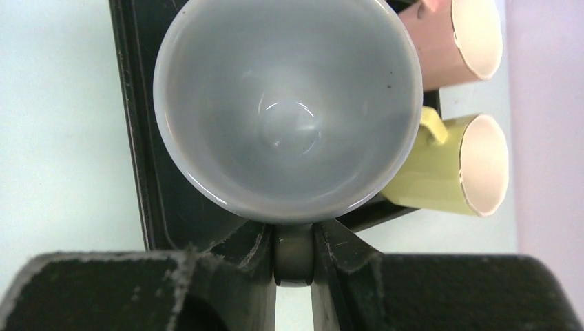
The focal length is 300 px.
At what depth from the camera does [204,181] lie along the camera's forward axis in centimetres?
9.0

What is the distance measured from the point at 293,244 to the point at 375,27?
7.9 cm

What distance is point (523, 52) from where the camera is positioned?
0.52 m

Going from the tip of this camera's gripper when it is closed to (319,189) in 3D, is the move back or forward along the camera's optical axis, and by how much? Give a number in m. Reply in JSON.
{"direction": "back", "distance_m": 0.044}

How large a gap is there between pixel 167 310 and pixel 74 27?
8.60 inches

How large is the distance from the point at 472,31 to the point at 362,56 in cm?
20.2

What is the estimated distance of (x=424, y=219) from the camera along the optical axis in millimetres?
382

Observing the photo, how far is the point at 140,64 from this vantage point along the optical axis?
199 millimetres

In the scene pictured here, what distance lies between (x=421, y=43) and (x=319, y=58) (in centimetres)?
15.7

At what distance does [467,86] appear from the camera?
1.486ft

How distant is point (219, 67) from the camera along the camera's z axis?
0.362 ft

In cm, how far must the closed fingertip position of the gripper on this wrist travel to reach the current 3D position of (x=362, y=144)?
5.1

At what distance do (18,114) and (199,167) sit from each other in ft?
0.49

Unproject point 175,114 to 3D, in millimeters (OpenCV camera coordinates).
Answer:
(-38, -16, 94)

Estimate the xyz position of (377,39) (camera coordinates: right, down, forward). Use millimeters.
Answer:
(29, -45, 104)

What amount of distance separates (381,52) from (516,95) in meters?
0.58

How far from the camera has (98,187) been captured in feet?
0.61

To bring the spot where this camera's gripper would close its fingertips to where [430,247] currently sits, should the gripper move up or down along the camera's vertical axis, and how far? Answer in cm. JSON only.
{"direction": "down", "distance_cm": 8.9}

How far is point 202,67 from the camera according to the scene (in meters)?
0.10

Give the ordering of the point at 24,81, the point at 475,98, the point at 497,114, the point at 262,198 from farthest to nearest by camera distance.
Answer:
the point at 497,114
the point at 475,98
the point at 24,81
the point at 262,198

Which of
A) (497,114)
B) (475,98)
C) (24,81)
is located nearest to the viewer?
(24,81)

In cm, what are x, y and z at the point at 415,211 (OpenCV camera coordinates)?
(15.2, 5.6, 37.1)

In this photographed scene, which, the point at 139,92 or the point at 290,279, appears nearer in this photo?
the point at 290,279

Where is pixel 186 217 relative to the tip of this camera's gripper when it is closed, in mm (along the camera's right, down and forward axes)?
(-77, 20, 65)

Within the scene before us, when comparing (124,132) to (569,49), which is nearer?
(124,132)

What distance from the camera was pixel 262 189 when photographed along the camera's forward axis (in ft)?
0.35

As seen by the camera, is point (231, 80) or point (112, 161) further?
point (112, 161)
